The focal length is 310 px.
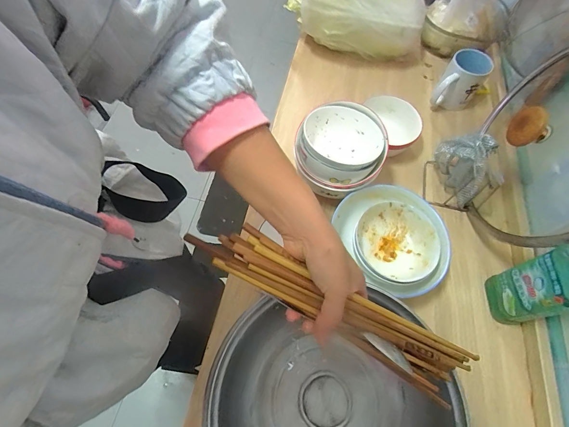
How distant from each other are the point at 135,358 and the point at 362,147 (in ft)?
1.455

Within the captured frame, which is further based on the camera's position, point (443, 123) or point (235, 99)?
point (443, 123)

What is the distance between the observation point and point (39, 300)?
6.84 inches

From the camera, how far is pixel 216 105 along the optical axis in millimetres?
243

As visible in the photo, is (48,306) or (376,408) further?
(376,408)

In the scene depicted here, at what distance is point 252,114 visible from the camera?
254 millimetres

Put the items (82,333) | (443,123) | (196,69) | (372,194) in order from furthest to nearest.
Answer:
(443,123) > (372,194) > (82,333) > (196,69)

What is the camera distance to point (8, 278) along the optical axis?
0.151 meters

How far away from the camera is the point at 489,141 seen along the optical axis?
52.6 centimetres

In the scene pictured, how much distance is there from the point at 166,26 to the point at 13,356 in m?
0.226

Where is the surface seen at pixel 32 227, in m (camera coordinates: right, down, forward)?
(-0.122, 0.007, 0.149)

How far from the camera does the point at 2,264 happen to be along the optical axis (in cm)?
14.5

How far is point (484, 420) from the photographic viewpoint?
0.449 meters

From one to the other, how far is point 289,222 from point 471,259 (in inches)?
16.88

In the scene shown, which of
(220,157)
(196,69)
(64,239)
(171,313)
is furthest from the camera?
(171,313)

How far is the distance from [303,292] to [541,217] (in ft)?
1.553

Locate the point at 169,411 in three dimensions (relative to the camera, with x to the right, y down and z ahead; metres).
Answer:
(-0.380, 0.651, 1.015)

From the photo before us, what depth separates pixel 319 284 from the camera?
26.7 centimetres

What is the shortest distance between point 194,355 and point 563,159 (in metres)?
1.084

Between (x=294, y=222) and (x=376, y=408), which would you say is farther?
(x=376, y=408)

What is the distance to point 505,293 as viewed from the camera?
1.513ft

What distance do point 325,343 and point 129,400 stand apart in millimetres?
954

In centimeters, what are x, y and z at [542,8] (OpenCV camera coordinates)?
(46.1, -36.6, 55.0)
